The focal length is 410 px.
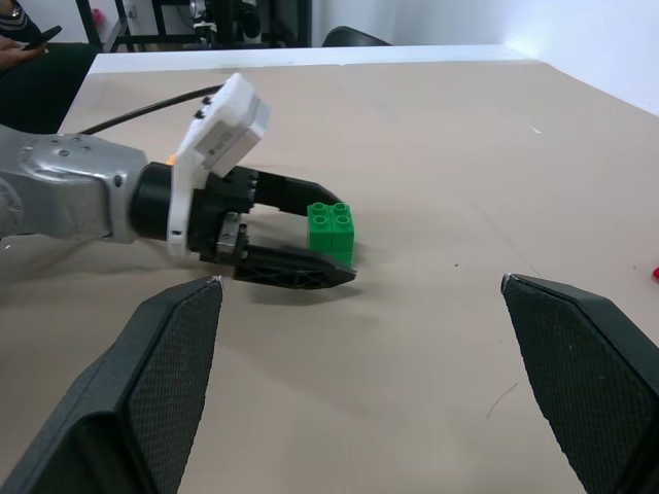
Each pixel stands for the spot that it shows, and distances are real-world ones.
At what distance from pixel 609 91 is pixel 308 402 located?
70.0 centimetres

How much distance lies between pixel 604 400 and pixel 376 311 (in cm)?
18.9

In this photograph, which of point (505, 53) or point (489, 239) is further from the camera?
point (505, 53)

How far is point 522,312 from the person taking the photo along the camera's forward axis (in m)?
0.092

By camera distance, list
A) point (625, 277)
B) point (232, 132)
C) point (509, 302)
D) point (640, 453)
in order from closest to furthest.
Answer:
point (640, 453), point (509, 302), point (232, 132), point (625, 277)

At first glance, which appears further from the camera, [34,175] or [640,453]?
[34,175]

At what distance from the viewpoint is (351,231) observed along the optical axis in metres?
0.267

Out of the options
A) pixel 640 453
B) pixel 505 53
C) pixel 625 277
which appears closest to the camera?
pixel 640 453

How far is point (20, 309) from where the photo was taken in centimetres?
24.9

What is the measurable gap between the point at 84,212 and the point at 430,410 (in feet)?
0.709

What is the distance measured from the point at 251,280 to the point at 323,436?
0.333 ft

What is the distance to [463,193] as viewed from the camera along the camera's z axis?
14.58 inches

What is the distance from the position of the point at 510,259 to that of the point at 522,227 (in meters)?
0.048

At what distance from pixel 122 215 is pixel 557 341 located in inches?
8.97

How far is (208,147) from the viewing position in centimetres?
20.9

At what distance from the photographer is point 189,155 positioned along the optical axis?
211 millimetres

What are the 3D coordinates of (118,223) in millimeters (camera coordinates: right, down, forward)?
(-120, -13, 237)

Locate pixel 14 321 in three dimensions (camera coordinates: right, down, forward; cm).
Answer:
(-18.6, 4.5, 24.1)

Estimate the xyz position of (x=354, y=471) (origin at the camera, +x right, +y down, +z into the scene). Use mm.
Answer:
(14, 100, 179)

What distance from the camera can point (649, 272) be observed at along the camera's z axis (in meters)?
0.295

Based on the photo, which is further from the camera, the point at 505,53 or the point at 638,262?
the point at 505,53

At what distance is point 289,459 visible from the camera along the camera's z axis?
0.600ft

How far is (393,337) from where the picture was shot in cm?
24.0
